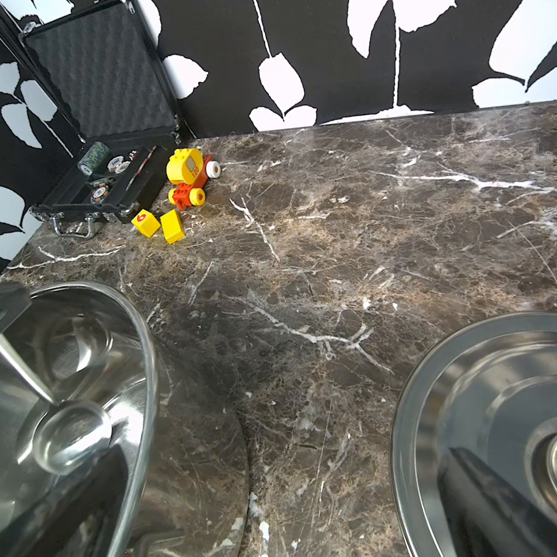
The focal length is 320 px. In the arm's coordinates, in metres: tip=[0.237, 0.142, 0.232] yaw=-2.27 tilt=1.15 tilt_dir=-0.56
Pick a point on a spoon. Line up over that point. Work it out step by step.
Spoon: pixel (28, 376)
Spot straight below the gripper: (364, 517)
Offset right in the picture ≈ -0.260 m
Offset up in the picture ≈ 0.091 m
Picture right, in the arm's axes = (cos(yaw), sin(yaw)) = (cos(-2.27), sin(-2.27)) = (-0.644, -0.765)
Picture up, in the arm's axes = (-sin(yaw), cos(yaw)) = (0.765, -0.644)
Move = offset right × picture right + offset up × picture up = -0.260 × (-0.644, -0.765) + 0.091 × (0.765, -0.644) = (0.237, 0.140) m
Target = tip + move = (0.237, 0.142) + (0.237, 0.140) = (0.474, 0.282) m
Distance to move = √(0.237² + 0.140²) = 0.275 m
Lined up before the move (within 0.02 m)? 0.275 ≥ 0.02, so no
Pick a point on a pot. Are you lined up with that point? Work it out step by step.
Pot: pixel (148, 369)
Spot straight below the gripper: (364, 517)
Offset right in the picture ≈ -0.091 m
Offset up in the picture ≈ 0.054 m
Picture right, in the arm's axes = (cos(yaw), sin(yaw)) = (cos(-2.27), sin(-2.27)) = (-0.644, -0.765)
Picture up, in the arm's axes = (-sin(yaw), cos(yaw)) = (0.765, -0.644)
Move = offset right × picture right + offset up × picture up = -0.091 × (-0.644, -0.765) + 0.054 × (0.765, -0.644) = (0.100, 0.035) m
Target = tip + move = (0.237, 0.142) + (0.100, 0.035) = (0.337, 0.177) m
Distance to move = √(0.100² + 0.035²) = 0.106 m
Lined up (within 0.02 m)? 0.106 ≥ 0.02, so no
